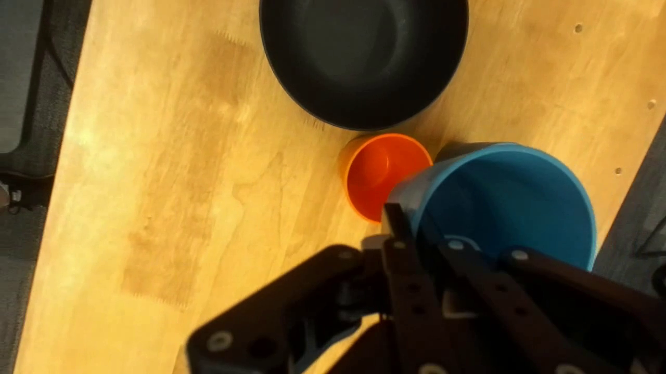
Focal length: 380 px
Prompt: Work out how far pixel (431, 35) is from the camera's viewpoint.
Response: Around 13.7 inches

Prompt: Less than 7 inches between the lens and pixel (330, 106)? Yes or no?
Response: No

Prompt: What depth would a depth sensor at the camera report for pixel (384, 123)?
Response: Around 12.9 inches

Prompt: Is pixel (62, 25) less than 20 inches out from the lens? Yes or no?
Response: No

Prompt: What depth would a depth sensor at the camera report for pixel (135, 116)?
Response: Around 13.7 inches

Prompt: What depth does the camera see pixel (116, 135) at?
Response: Around 13.7 inches

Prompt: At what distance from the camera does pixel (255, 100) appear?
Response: Around 14.3 inches

